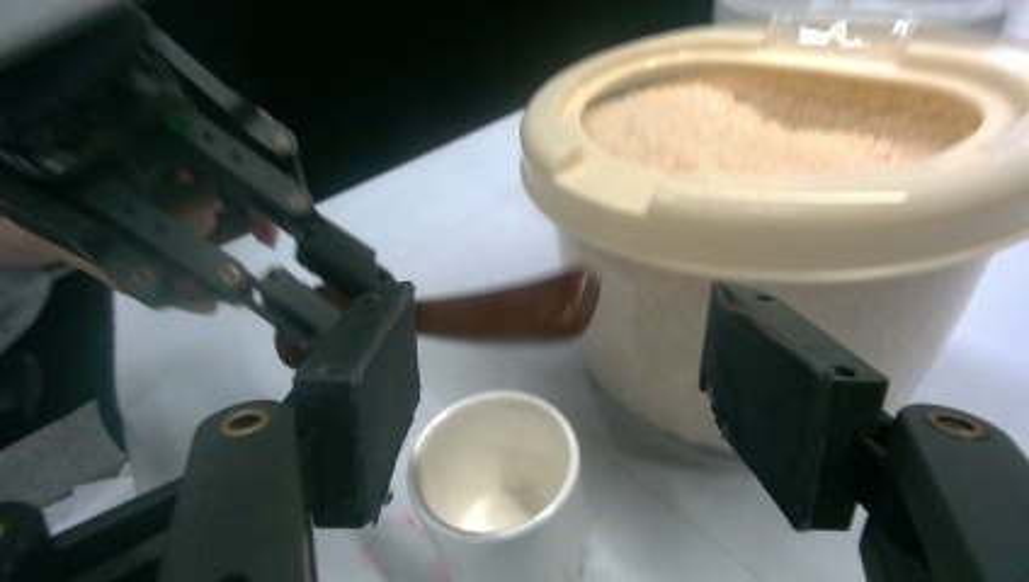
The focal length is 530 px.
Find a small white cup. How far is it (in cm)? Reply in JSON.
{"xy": [493, 488], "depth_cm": 24.3}
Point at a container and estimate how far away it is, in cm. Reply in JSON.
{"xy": [840, 195], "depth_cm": 14.5}
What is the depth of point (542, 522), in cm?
17.1
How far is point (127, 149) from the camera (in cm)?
15.8
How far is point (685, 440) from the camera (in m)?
0.263
